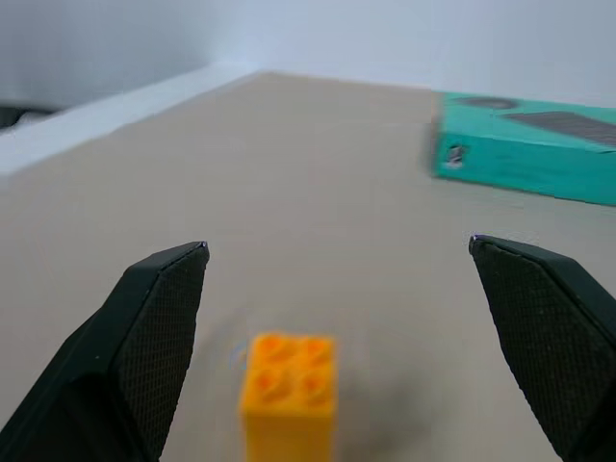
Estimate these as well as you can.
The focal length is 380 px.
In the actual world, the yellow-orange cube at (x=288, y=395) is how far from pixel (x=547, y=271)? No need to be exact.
0.08 m.
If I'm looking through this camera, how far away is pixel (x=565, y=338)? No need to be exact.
0.07 m.
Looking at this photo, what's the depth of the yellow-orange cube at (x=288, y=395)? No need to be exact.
0.11 m.
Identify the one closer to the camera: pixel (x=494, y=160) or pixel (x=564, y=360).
Pixel (x=564, y=360).
